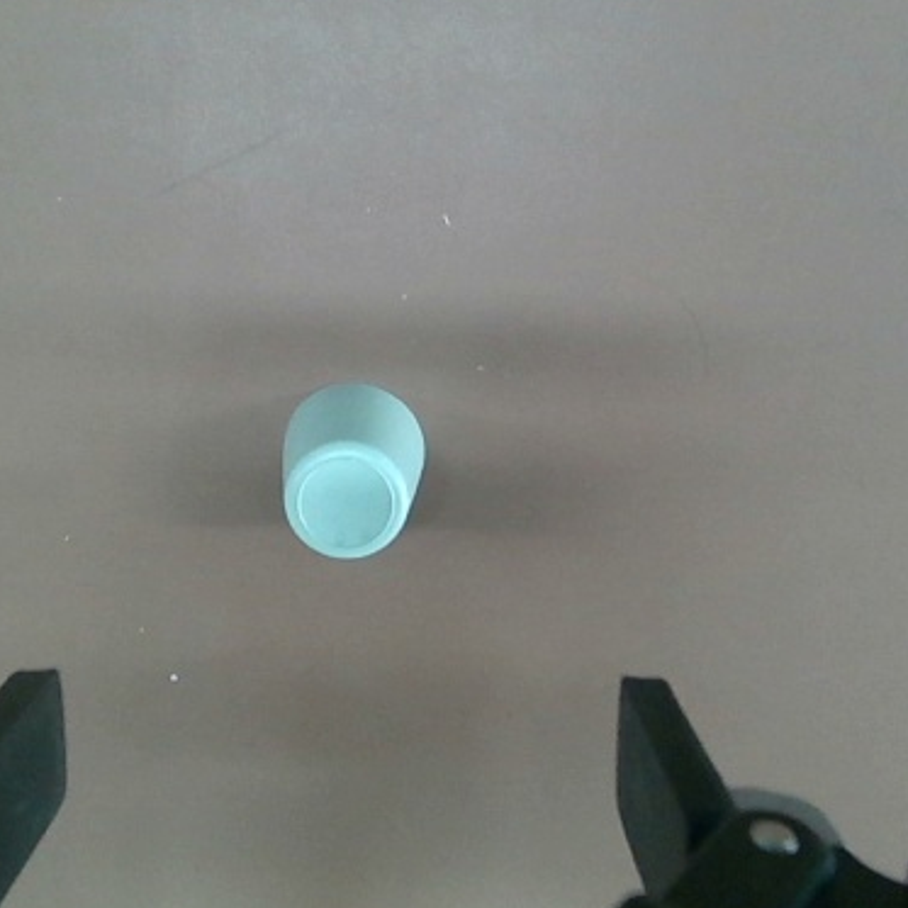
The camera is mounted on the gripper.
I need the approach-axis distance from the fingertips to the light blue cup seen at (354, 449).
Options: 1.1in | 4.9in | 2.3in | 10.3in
10.3in
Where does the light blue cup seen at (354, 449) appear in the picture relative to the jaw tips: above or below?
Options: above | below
above
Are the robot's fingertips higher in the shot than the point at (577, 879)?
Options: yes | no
yes
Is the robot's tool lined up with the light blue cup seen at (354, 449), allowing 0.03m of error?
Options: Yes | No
Yes
